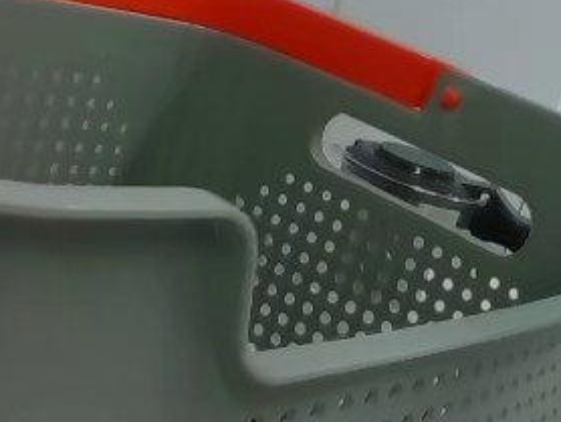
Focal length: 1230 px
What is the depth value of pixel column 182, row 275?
The camera sees pixel column 182, row 275 at a depth of 214mm.
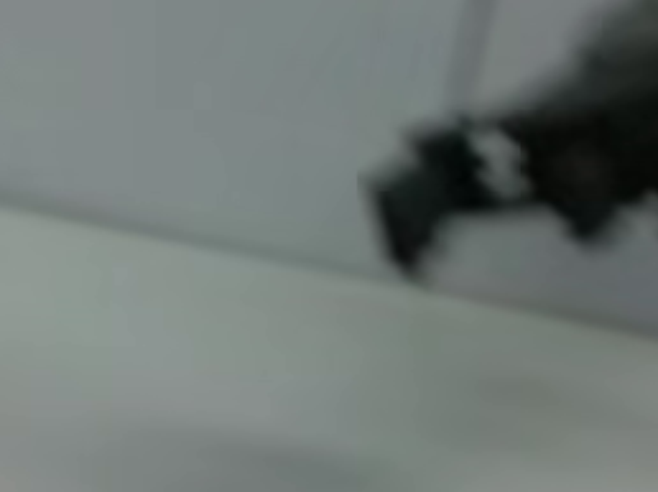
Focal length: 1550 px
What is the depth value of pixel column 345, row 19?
The camera sees pixel column 345, row 19 at a depth of 862mm.
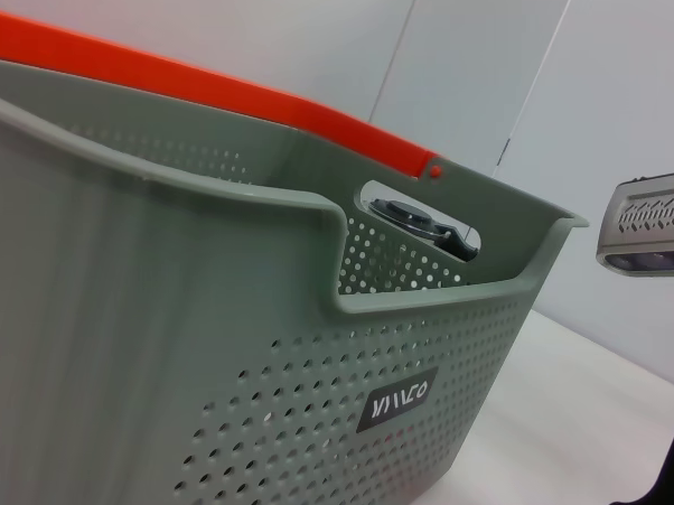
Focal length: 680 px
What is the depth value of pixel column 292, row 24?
The camera sees pixel column 292, row 24 at a depth of 543mm.
